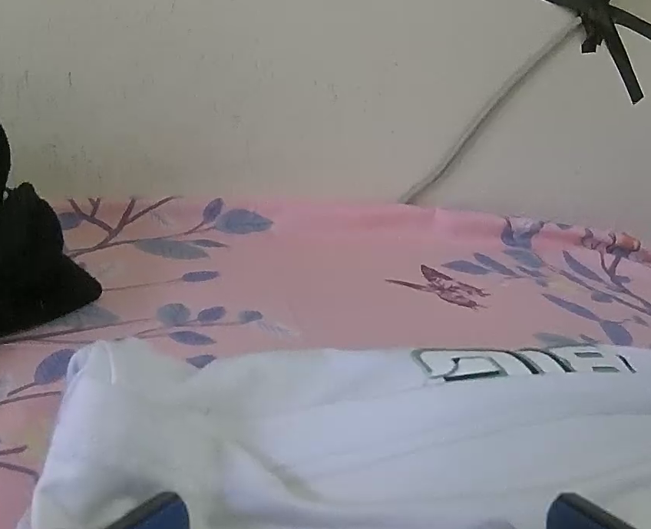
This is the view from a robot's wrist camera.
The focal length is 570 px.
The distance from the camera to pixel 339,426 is 18.0 cm.
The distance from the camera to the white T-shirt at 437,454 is 17.9 cm.
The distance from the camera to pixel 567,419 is 20.1 cm.
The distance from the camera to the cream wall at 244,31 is 39.8 cm.
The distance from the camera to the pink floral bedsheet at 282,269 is 37.8 cm.
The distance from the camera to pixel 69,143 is 38.5 cm.
